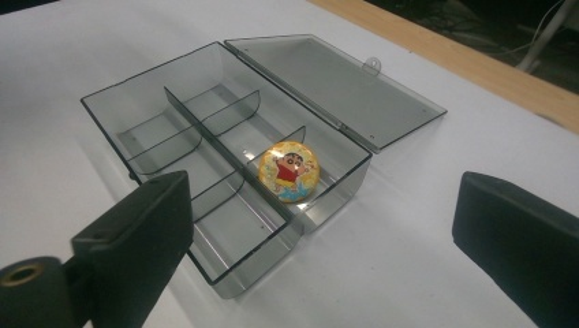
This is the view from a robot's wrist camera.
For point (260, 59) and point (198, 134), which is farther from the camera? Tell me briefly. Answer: point (260, 59)
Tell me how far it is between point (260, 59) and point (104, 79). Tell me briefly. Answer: About 0.165 m, straight-line.
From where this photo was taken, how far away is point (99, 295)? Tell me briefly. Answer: Roughly 0.056 m.
